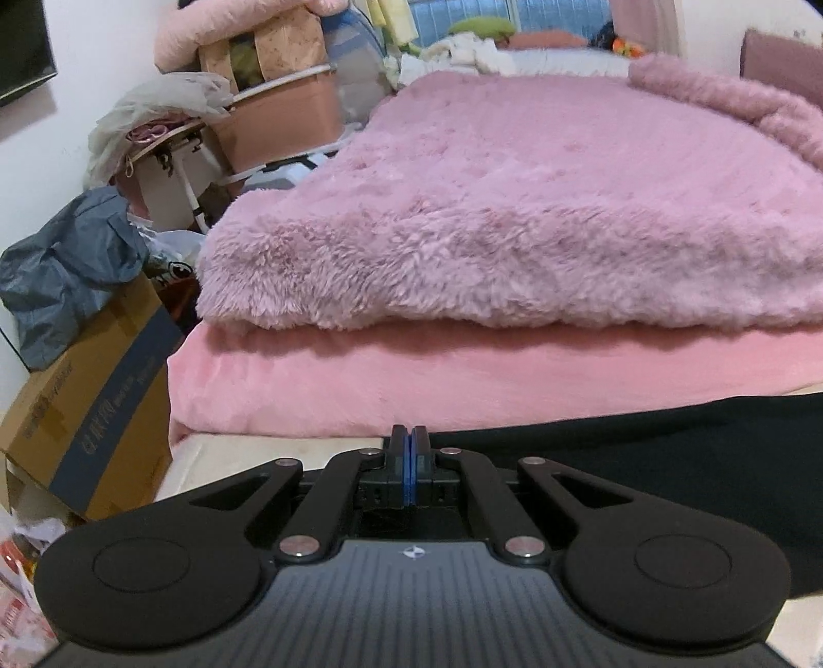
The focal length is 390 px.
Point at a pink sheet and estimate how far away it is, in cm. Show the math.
Location: (304, 381)
Endpoints: (494, 330), (497, 426)
Size in the image = sqrt((497 - 494)**2 + (426 - 330)**2) = 96 px
True size ~ 7.8 cm
Distance = focal length * true size / size in the image = 390 * 7.8 / 96 = 31.7 cm
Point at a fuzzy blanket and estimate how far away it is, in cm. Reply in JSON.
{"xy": [487, 200], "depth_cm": 29.9}
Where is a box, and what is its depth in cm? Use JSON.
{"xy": [87, 425], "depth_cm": 67.8}
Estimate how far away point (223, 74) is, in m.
1.148
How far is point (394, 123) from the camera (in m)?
0.967
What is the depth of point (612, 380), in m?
0.281
